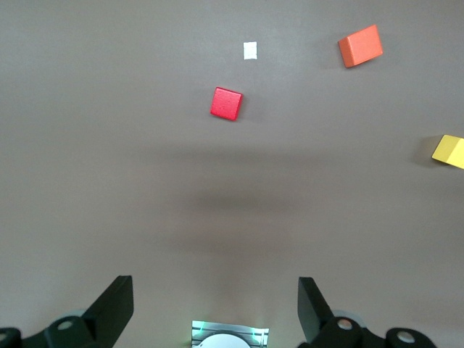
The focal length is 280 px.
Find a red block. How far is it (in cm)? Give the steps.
Position in the image: (226, 101)
Endpoints: (222, 118), (229, 90)
Apparent size = sqrt((229 - 222)**2 + (118 - 90)**2) = 29 px
Actual size ~ 5.1 cm
Depth = focal length * actual size / apparent size = 280 * 5.1 / 29 = 49.2 cm
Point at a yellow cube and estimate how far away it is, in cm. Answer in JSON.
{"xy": [448, 152], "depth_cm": 51.9}
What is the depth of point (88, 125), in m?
0.578
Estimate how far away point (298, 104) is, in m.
0.541
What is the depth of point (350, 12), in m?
0.487
